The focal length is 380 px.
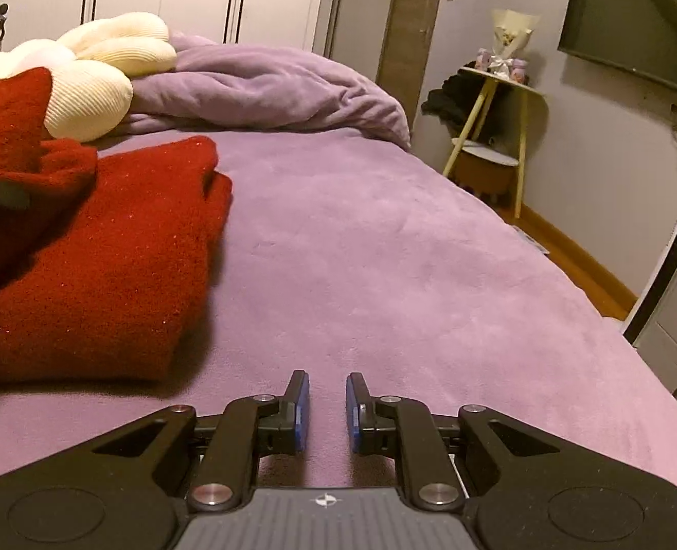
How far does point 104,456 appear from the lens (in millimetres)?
57

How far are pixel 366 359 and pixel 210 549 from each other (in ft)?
0.469

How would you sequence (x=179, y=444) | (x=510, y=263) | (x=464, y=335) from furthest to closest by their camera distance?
1. (x=510, y=263)
2. (x=464, y=335)
3. (x=179, y=444)

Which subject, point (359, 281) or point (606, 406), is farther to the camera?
point (359, 281)

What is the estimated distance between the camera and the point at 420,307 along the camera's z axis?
0.748 feet

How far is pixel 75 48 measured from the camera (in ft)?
1.661

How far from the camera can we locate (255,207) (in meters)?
0.322

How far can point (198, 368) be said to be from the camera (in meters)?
0.164

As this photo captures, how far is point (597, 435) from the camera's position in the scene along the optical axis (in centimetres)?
13.7

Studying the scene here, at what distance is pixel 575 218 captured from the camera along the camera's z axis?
4.673ft

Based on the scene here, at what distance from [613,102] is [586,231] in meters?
0.575

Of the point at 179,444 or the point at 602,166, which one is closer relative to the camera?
the point at 179,444

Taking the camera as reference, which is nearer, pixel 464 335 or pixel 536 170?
pixel 464 335

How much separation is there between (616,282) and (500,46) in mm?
1185

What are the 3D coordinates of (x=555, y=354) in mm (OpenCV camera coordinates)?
(127, 45, 194)

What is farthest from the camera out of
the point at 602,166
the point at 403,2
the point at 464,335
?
the point at 403,2

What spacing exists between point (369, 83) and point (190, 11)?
1.544m

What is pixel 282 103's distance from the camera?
53.7 centimetres

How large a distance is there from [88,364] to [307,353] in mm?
103

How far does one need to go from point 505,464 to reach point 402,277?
200 millimetres

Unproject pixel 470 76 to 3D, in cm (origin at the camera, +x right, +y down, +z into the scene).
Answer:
(65.6, -98.6, 162.8)

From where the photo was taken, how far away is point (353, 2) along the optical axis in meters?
2.493

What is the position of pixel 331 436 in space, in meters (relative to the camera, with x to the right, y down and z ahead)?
(-0.003, 0.061, 0.135)
